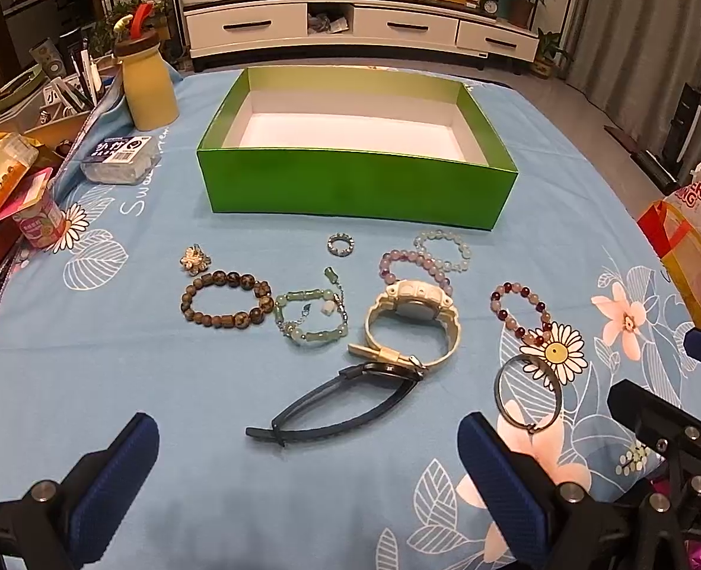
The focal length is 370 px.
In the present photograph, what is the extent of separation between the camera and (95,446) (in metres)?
0.19

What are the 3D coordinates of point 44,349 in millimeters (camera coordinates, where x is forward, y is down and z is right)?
(223, 50, -256)

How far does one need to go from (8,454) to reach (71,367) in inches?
3.87

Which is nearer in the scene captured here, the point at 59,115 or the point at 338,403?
the point at 338,403

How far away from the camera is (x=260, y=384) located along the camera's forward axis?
9.15 inches

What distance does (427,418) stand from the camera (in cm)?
22.9

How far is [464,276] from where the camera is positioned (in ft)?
1.00

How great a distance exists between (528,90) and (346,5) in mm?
1192

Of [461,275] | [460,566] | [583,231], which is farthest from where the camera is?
[583,231]

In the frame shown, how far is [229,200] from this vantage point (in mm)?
313

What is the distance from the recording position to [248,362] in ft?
0.79

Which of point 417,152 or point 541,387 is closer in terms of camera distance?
point 541,387

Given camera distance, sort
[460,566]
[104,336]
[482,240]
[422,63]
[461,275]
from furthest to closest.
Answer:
[422,63] → [482,240] → [461,275] → [104,336] → [460,566]

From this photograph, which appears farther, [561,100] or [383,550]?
[561,100]

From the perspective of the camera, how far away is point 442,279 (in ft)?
0.98

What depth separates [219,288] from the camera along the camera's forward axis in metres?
0.28

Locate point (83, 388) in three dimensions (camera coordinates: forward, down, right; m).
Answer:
(0.210, 0.075, -0.197)

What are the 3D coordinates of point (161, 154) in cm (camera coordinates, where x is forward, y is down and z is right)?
(38.4, -16.5, -22.7)

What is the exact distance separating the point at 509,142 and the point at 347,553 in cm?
51.9

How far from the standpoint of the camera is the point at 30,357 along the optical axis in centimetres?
21.6

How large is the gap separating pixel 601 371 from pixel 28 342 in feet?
1.67

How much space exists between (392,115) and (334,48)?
1.64 meters

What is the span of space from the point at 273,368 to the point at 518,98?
66.9 cm
